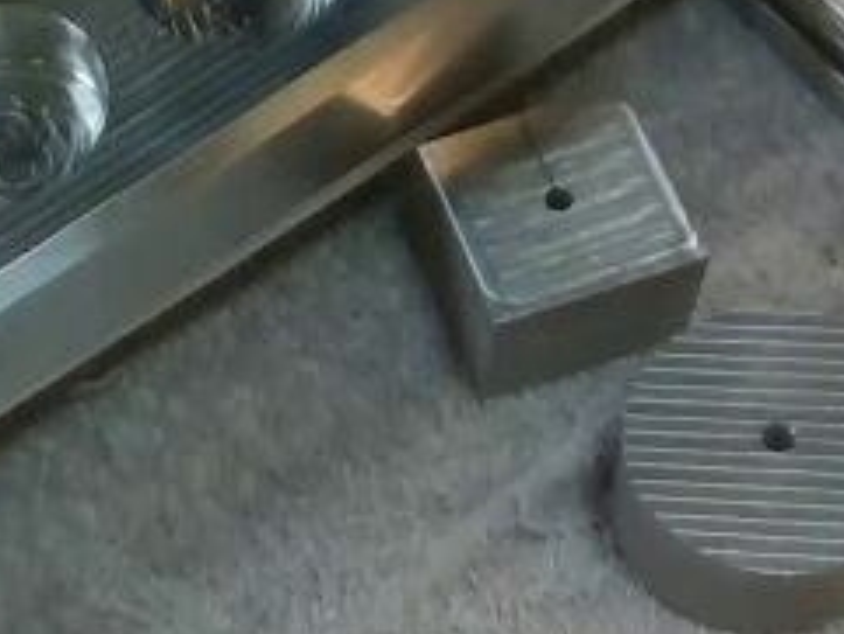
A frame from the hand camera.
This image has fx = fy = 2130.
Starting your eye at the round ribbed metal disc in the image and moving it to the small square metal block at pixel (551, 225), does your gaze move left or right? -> Left.
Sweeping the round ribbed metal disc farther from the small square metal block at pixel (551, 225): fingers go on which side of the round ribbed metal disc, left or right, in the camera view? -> Left.
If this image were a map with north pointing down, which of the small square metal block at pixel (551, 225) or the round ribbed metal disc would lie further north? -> The round ribbed metal disc.
